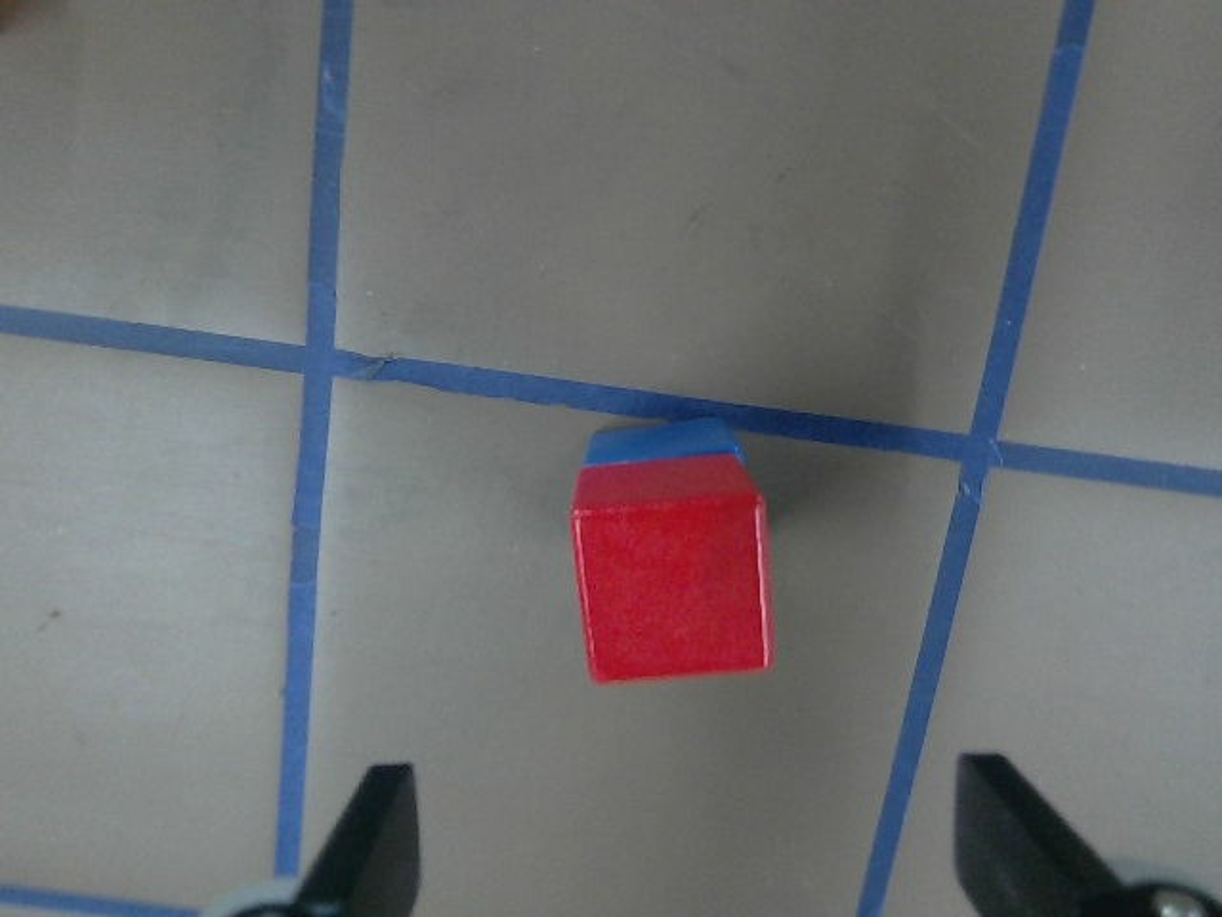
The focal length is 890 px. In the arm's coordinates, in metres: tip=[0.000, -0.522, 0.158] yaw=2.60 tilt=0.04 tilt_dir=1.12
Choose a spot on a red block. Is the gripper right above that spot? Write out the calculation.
Red block: at (669, 530)
Going straight down, the gripper lands at: (661, 643)
Error right in the image ≈ 0.001 m
Error up in the image ≈ 0.031 m
Image right, in the arm's axes = (cos(yaw), sin(yaw)) = (cos(2.60), sin(2.60)) = (-0.857, 0.516)
Image up, in the arm's axes = (-sin(yaw), cos(yaw)) = (-0.516, -0.857)
Move = error right × image right + error up × image up = 0.001 × (-0.857, 0.516) + 0.031 × (-0.516, -0.857) = (-0.017, -0.026) m
Goal = tip + move = (0.000, -0.522) + (-0.017, -0.026) = (-0.017, -0.548) m
Length of the move = √((-0.017)² + (-0.026)²) = 0.031 m
Lined up (within 0.02 m)? 0.031 ≥ 0.02, so no
